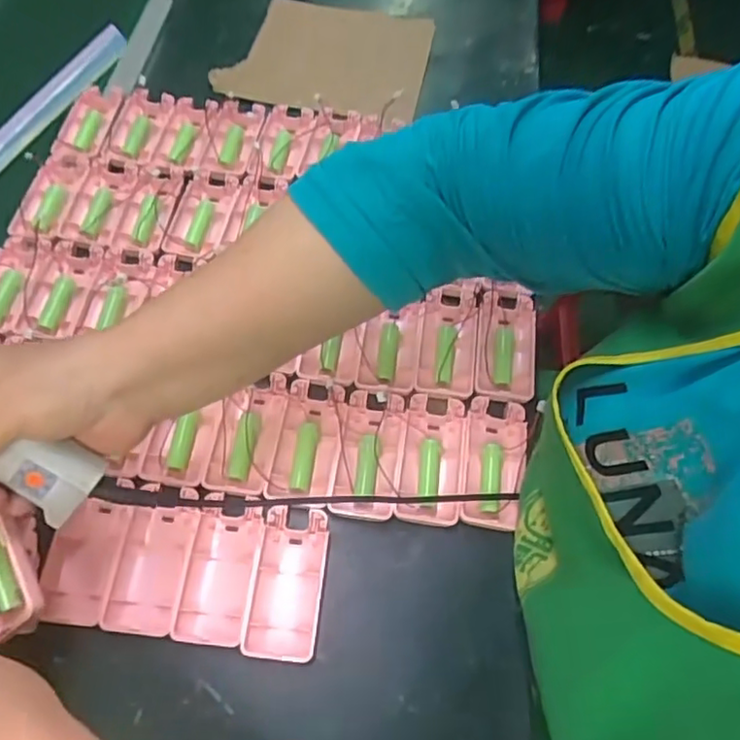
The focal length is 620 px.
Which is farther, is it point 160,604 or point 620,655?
point 160,604

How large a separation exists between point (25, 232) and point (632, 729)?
0.569 metres

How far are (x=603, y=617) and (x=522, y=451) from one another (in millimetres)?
172

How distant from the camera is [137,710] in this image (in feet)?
1.247

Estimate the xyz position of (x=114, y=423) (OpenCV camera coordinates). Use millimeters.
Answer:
(-136, 29, 328)

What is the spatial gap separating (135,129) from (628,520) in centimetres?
58.3

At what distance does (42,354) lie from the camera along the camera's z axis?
12.50 inches

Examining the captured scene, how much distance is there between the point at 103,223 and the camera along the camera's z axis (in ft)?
1.810

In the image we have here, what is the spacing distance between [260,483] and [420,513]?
0.371 feet

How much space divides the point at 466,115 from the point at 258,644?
33.7 centimetres

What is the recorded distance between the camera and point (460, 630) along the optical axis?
0.402m

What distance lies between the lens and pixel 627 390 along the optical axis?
29.4 cm

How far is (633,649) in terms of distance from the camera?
0.261 m

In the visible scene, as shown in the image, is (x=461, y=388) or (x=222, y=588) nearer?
(x=222, y=588)

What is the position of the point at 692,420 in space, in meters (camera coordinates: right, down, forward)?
(0.136, 0.021, 0.262)

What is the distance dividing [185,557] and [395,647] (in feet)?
0.492

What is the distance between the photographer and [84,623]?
39.1 cm

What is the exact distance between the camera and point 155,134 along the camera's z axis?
2.079ft

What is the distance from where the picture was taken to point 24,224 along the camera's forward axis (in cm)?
54.5

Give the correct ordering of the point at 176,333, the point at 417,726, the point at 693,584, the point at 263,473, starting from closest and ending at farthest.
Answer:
the point at 693,584
the point at 176,333
the point at 417,726
the point at 263,473

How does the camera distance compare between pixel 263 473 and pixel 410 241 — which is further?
pixel 263 473

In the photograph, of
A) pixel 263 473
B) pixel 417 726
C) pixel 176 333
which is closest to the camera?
pixel 176 333

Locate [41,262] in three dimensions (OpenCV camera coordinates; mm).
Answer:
(-276, -90, 519)
